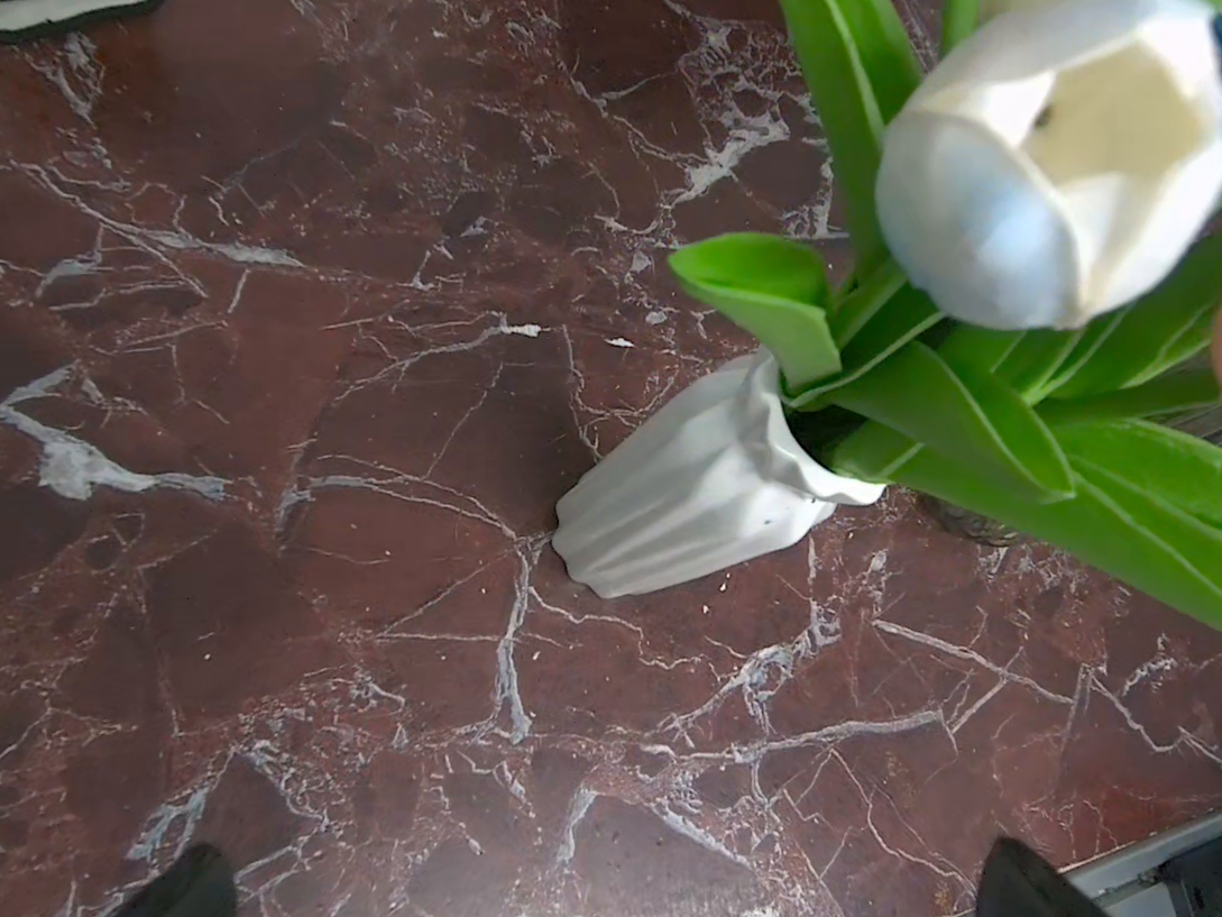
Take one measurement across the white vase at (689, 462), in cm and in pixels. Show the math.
Physical size ≈ 5.4 cm
Edges: (662, 409), (741, 561)
Size in the image = sqrt((741 - 662)^2 + (561 - 409)^2) = 171 px
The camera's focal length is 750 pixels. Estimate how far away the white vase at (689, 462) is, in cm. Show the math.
Depth = focal length * physical size / size in the image = 750 * 5.4 / 171 = 23.7 cm
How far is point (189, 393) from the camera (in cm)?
32.0
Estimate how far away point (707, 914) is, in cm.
34.0
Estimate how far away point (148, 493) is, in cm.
30.5
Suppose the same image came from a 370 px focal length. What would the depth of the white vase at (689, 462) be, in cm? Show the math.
Depth = focal length * physical size / size in the image = 370 * 5.4 / 171 = 11.7 cm
